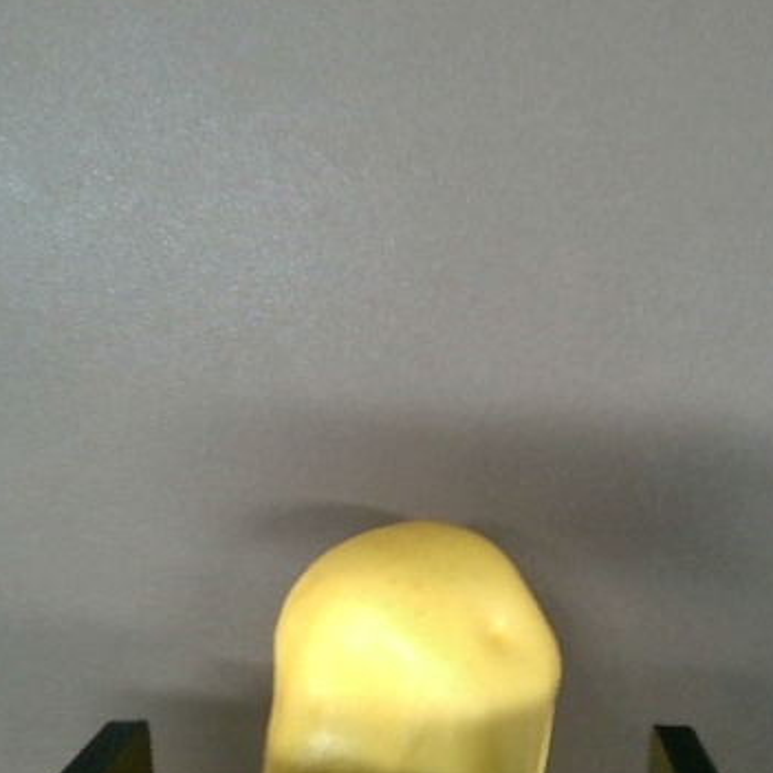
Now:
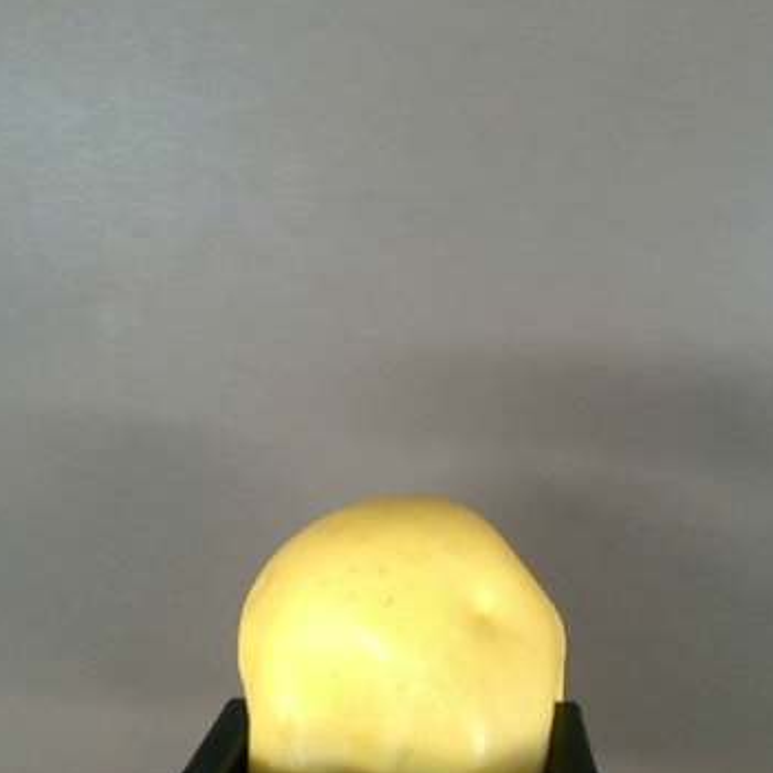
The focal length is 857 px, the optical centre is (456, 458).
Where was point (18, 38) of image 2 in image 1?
[563, 6]
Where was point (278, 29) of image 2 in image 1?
out of view
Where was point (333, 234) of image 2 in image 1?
out of view
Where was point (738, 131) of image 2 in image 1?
out of view
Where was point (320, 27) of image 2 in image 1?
out of view
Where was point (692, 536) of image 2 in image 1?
out of view
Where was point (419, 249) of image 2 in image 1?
out of view
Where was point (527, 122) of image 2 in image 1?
out of view
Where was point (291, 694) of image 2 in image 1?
moved
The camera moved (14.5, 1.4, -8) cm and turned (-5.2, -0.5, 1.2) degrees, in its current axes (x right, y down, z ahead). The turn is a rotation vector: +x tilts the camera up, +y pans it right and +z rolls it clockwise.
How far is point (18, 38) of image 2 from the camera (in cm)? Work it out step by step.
Same point in image 1: (563, 6)
Lens distortion: small
Corrected for the turn = (563, 6) rotated by (5.2, 0.5, -1.2) degrees = (566, -102)
Shift in x = 566 - 18 = 548 px
Pixels from centre = 566 - 456 = 110 px
Depth = (focal length * move right - pixels from centre * move ahead) / shift = (857 * 14.5 - 110 * (-8)) / 548 = (12426.5 - (-880)) / 548 = 13306.5 / 548 = 24.3 cm
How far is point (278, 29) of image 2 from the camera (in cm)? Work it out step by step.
Same point in image 1: out of view, so can't triangulate
Depth by eye ~ 23.9 cm
